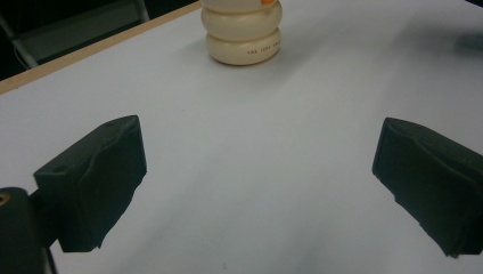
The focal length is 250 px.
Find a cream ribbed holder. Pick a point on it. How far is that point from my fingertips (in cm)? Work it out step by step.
Where the fingertips would meet: at (263, 141), depth ≈ 11.2 cm
Cream ribbed holder: at (240, 21), depth ≈ 28.0 cm
Ahead = object depth - fingertip depth = 28.0 - 11.2 = 16.8 cm
Right of the fingertips ≈ -1.1 cm
Down from the fingertips ≈ -13.3 cm
Distance = sqrt(ahead^2 + right^2 + down^2) = sqrt(16.8^2 + (-1.1)^2 + (-13.3)^2) = 21.5 cm
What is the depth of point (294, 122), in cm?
23.9
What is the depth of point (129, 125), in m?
0.081
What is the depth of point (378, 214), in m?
0.166
